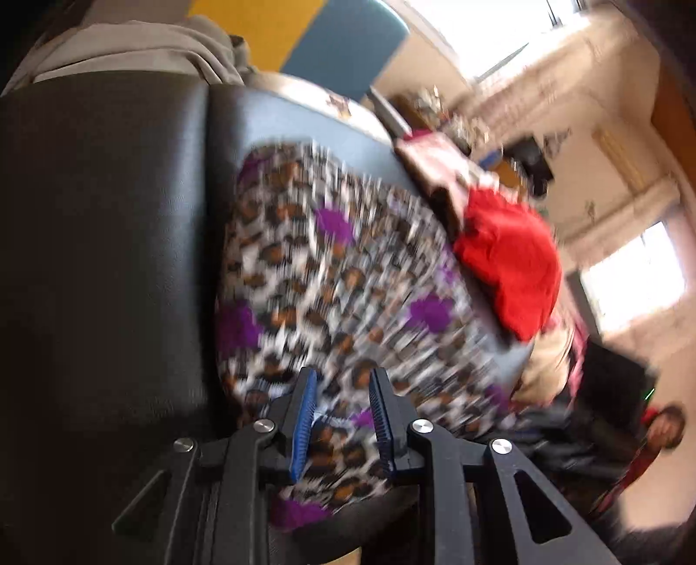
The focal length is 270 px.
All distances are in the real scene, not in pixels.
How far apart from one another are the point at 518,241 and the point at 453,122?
1.10 metres

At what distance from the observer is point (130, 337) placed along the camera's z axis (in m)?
0.11

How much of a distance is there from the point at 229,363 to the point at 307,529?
11.4 centimetres

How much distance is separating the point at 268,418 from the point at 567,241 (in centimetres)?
340.4

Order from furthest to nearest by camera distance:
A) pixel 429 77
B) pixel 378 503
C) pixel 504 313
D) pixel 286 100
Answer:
pixel 429 77
pixel 504 313
pixel 286 100
pixel 378 503

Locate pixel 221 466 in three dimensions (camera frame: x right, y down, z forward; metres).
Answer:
(-0.035, 0.048, 0.062)

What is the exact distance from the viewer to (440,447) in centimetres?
6.6

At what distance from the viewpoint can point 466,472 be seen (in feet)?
0.21

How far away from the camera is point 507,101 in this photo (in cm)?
104.9

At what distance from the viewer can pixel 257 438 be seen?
0.07m

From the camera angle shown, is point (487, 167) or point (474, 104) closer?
point (474, 104)

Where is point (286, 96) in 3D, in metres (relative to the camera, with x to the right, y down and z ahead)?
(-0.143, -0.535, 0.541)

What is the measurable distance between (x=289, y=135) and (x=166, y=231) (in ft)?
0.71

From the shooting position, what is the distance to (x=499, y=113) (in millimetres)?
1136

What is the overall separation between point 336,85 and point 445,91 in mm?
895

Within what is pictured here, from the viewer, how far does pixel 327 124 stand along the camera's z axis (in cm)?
36.9

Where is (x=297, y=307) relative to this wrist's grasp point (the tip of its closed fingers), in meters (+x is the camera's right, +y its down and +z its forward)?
(-0.022, -0.032, 0.004)

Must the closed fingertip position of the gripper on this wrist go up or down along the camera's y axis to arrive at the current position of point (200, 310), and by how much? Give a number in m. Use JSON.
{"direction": "up", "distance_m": 0.030}

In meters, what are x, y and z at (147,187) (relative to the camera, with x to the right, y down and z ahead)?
(-0.143, -0.085, 0.148)

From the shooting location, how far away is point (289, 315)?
132 mm

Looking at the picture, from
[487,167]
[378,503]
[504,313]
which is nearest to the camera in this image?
[378,503]

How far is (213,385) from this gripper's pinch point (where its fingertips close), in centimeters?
7.1

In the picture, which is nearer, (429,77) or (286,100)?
(286,100)

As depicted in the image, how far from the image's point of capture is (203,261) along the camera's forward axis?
15.8 centimetres

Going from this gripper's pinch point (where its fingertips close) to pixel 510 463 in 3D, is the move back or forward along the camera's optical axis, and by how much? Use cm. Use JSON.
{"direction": "back", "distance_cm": 7.5}

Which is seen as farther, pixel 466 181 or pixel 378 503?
pixel 466 181

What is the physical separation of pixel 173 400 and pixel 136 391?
22mm
